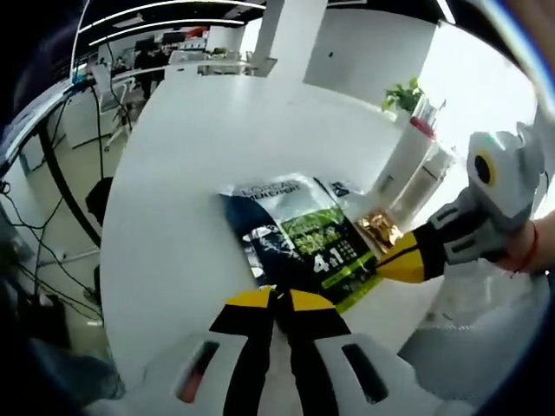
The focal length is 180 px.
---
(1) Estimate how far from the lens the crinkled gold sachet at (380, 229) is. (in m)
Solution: From where the picture was taken, the crinkled gold sachet at (380, 229) is about 0.199 m away.
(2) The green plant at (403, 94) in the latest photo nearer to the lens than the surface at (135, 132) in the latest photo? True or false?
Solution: False.
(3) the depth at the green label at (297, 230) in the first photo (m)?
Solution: The camera's distance to the green label at (297, 230) in the first photo comes out to 0.169 m.
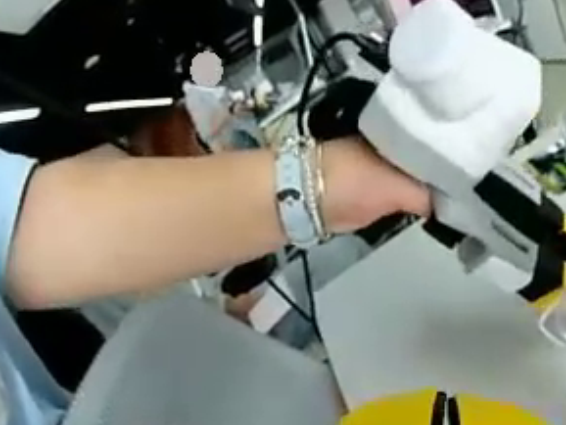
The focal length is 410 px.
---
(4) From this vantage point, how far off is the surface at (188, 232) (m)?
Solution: The photo places the surface at (188, 232) at a depth of 0.234 m.
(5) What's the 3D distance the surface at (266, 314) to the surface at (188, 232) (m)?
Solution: A string stretched from the surface at (266, 314) to the surface at (188, 232) would measure 0.719 m.
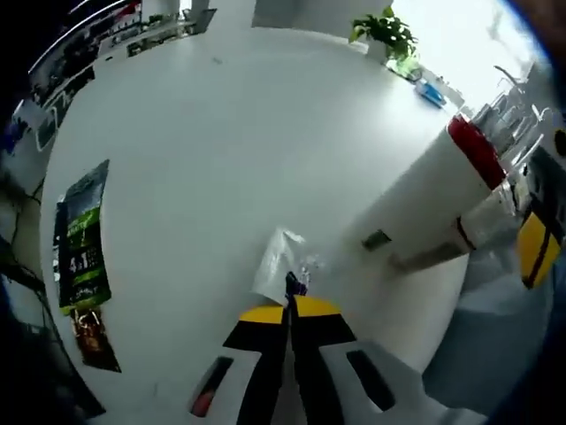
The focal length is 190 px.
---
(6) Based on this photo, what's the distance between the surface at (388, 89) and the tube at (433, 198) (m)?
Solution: The actual distance between the surface at (388, 89) and the tube at (433, 198) is close to 0.534 m.
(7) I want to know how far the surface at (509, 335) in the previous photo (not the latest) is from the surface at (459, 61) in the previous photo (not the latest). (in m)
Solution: The estimated distance from the surface at (459, 61) in the previous photo (not the latest) to the surface at (509, 335) in the previous photo (not the latest) is 0.195 m.
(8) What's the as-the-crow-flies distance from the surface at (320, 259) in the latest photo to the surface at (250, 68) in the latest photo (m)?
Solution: The 3D distance between the surface at (320, 259) in the latest photo and the surface at (250, 68) in the latest photo comes to 0.373 m.
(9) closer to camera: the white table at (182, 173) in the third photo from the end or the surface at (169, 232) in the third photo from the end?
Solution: Of the white table at (182, 173) in the third photo from the end and the surface at (169, 232) in the third photo from the end, nearest the camera position is the surface at (169, 232) in the third photo from the end.
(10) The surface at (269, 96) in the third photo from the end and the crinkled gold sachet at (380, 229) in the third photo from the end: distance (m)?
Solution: A straight line from the surface at (269, 96) in the third photo from the end to the crinkled gold sachet at (380, 229) in the third photo from the end would be 0.540 m long.
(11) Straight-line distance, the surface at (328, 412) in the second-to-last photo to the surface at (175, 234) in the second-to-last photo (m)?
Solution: Taking depth into account, the surface at (328, 412) in the second-to-last photo and the surface at (175, 234) in the second-to-last photo are 0.179 m apart.
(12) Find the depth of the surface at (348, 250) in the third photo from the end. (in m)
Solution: From where the picture was taken, the surface at (348, 250) in the third photo from the end is about 0.167 m away.
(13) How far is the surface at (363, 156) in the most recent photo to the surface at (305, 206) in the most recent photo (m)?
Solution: Taking depth into account, the surface at (363, 156) in the most recent photo and the surface at (305, 206) in the most recent photo are 0.111 m apart.
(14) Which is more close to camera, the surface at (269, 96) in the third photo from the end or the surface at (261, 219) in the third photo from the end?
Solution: When the surface at (269, 96) in the third photo from the end and the surface at (261, 219) in the third photo from the end are compared by distance to the camera, the closer is the surface at (261, 219) in the third photo from the end.
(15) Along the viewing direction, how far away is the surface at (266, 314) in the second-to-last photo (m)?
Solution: From the lens, the surface at (266, 314) in the second-to-last photo is about 0.921 m away.
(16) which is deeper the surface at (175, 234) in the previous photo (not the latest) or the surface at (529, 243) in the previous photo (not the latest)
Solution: Of the surface at (175, 234) in the previous photo (not the latest) and the surface at (529, 243) in the previous photo (not the latest), the one farther from the camera is the surface at (175, 234) in the previous photo (not the latest).
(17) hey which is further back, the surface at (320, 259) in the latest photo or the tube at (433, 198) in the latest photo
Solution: Looking at the surface at (320, 259) in the latest photo and the tube at (433, 198) in the latest photo, the one further back is the surface at (320, 259) in the latest photo.
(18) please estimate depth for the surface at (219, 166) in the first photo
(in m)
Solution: The surface at (219, 166) in the first photo appears at a camera distance of 0.213 m.
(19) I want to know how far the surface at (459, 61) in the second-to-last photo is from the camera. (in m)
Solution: The depth of the surface at (459, 61) in the second-to-last photo is 0.138 m.
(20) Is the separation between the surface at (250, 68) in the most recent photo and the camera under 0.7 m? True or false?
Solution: True.
